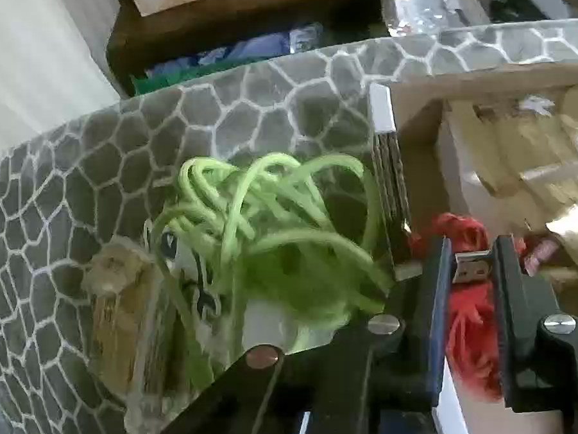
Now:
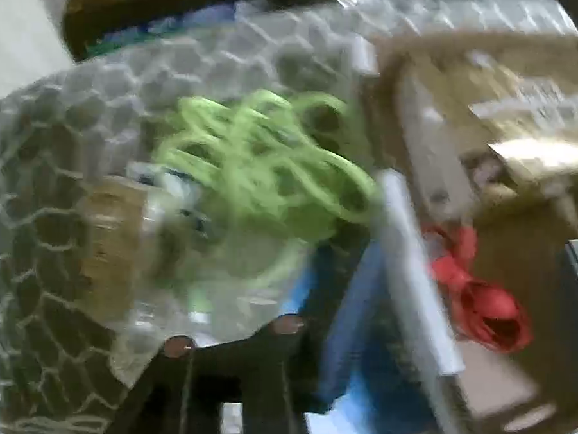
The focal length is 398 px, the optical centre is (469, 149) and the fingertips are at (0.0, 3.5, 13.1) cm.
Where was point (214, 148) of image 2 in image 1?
[210, 220]
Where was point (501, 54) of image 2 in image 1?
[563, 95]
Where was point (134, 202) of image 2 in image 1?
[137, 270]
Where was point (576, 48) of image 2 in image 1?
out of view
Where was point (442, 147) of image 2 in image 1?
[486, 221]
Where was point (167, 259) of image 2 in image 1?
[175, 331]
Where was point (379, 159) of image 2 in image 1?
[402, 237]
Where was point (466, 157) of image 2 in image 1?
[515, 236]
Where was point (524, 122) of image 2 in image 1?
out of view
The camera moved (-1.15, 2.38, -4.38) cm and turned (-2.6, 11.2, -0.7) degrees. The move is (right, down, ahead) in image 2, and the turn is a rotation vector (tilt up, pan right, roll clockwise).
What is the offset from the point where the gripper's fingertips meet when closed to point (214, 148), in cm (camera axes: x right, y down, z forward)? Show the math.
In image 1: (210, 220)
Lens distortion: noticeable, but triangulation still works here
Without the rotation = (210, 220) rotated by (2.6, -11.2, 0.7) degrees = (83, 208)
Parallax in x = 83 − 214 = -131 px
Pixels from centre = 83 − 469 = -386 px
Depth = (focal length × move right − pixels from centre × move ahead) / parallax = (398 × (-1.15) − (-386) × (-4.38)) / (-131) = (-457.7 − 1690.68) / (-131) = -2148.38 / (-131) = 16.4 cm
Right of the camera ≈ -12.3 cm
Down from the camera ≈ -0.1 cm
From the fingertips = (right, down, depth) − fingertips = (-12.3, -0.1, 16.4) − (0.0, 3.5, 13.1) = (-12.3, -3.6, 3.3) cm
Between the fingers? no
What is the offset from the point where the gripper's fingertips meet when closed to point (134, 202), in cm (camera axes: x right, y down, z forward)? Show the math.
In image 1: (137, 270)
Lens distortion: too large to triangulate
Depth ≈ 14.6 cm
Right of the camera ≈ -16.9 cm
Down from the camera ≈ 2.7 cm
From the fingertips = (right, down, depth) − fingertips = (-16.9, 2.7, 14.6) − (0.0, 3.5, 13.1) = (-16.9, -0.8, 1.5) cm
Between the fingers? no
